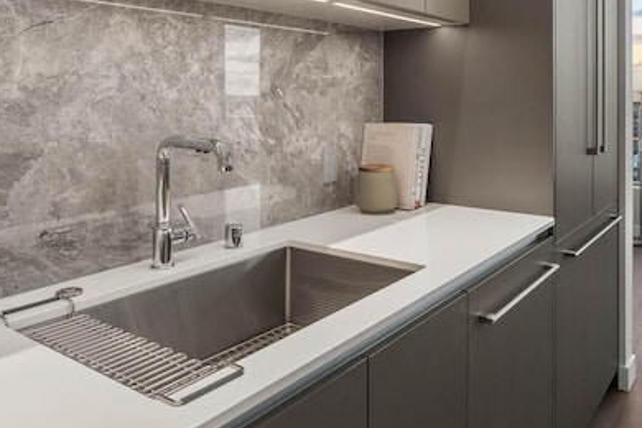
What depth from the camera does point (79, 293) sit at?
123 centimetres

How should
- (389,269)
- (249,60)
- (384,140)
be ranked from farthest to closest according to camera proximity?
1. (384,140)
2. (249,60)
3. (389,269)

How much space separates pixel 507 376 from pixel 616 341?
134cm

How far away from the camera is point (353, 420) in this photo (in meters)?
1.01

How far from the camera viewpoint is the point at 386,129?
207 centimetres

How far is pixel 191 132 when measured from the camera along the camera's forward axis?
5.12ft

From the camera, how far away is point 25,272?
4.17ft

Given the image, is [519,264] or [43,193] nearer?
[43,193]

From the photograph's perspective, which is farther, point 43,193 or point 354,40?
point 354,40

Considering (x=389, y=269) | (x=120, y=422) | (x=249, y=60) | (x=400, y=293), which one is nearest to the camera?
(x=120, y=422)

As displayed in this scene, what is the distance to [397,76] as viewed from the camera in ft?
7.18

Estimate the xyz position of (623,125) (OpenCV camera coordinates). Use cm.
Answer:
(131, -38, 257)

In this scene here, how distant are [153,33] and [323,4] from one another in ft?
1.41

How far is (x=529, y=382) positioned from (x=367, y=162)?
0.87 meters

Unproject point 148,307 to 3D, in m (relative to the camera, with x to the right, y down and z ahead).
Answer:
(-0.34, 0.18, 1.31)

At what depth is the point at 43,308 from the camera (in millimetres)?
1156

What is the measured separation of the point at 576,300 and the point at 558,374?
0.27m

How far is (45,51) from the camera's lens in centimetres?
126

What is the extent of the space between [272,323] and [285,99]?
66 centimetres

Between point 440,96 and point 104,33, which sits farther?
point 440,96

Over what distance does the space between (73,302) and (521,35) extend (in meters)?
1.45

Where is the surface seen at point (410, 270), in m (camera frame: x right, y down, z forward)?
(0.20, 0.12, 1.36)

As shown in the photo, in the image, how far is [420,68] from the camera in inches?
83.2
